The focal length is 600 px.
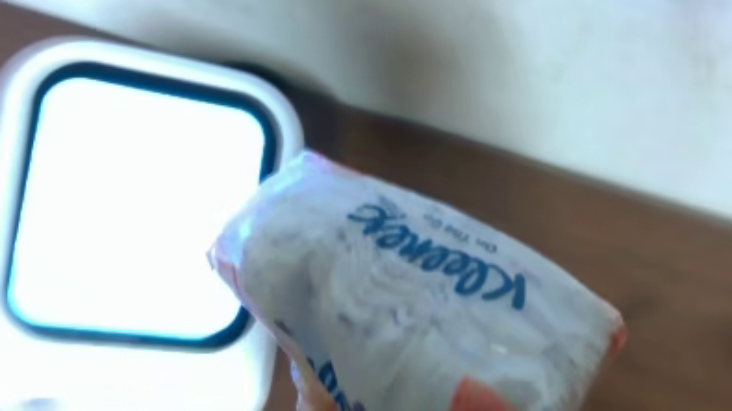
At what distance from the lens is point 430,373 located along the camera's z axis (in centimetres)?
6.8

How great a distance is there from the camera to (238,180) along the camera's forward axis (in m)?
0.206

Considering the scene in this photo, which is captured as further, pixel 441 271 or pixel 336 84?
pixel 336 84

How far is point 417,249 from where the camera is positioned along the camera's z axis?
8.1cm

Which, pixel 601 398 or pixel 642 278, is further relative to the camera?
pixel 642 278

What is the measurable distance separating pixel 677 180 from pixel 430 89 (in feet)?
0.530

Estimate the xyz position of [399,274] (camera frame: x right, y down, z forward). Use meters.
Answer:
(0.005, 0.009, 0.078)

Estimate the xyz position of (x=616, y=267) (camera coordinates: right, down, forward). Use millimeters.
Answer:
(146, 36, 333)

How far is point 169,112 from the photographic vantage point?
0.678 feet

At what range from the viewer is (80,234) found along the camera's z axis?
0.639 ft

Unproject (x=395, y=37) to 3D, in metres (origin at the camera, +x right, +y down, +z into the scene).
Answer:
(0.014, -0.075, 0.276)

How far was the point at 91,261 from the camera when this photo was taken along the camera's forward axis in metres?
0.194

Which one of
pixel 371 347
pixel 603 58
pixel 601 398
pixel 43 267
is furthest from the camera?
pixel 601 398

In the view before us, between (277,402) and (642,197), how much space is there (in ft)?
0.808

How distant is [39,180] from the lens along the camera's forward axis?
19.3 centimetres

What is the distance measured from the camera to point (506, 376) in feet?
0.217

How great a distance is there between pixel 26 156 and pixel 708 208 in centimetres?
36.1

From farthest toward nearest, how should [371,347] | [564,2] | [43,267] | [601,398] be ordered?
[601,398]
[564,2]
[43,267]
[371,347]

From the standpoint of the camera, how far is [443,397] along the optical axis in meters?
0.066

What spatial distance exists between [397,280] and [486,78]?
229 mm

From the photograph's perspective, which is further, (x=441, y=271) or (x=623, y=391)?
(x=623, y=391)

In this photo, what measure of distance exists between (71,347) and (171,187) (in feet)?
0.183

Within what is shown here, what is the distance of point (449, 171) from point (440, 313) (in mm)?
258
